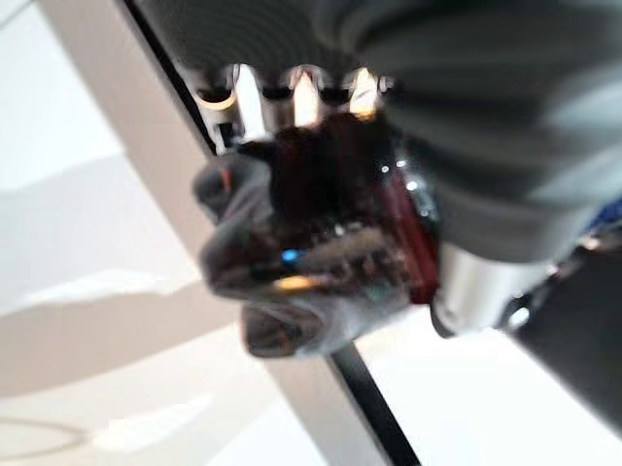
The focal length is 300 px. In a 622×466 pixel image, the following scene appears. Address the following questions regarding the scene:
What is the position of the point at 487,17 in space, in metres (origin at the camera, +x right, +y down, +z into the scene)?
(0.023, -0.032, 0.042)

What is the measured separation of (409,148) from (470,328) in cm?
6.3

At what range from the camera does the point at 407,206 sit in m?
0.099

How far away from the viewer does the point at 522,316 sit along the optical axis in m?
0.145

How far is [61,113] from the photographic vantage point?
0.722 feet

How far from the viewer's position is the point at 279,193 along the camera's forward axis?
10.2 cm

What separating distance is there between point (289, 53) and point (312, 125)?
3.8 centimetres

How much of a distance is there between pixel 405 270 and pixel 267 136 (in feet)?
0.230

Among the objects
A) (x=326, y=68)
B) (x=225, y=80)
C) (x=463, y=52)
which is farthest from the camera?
(x=225, y=80)

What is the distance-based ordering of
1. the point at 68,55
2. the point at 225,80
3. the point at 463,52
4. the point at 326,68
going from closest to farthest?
the point at 463,52 → the point at 326,68 → the point at 225,80 → the point at 68,55

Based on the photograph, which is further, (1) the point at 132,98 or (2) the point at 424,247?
(1) the point at 132,98

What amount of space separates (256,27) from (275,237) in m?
0.054

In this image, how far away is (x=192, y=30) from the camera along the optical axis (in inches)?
2.87

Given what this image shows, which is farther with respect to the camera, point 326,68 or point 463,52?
point 326,68

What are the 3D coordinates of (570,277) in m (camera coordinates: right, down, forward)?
(0.113, 0.012, 0.136)

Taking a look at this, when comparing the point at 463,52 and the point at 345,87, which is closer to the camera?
the point at 463,52

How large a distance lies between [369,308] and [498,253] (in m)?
0.044

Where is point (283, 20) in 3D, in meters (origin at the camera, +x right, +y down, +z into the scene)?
(-0.007, -0.048, 0.064)

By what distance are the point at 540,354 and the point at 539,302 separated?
0.078 ft

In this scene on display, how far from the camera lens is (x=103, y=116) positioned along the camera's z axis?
223mm

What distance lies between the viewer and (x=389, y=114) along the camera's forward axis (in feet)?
0.210

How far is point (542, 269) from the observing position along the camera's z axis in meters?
0.071

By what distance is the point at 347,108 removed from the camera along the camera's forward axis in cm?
13.3
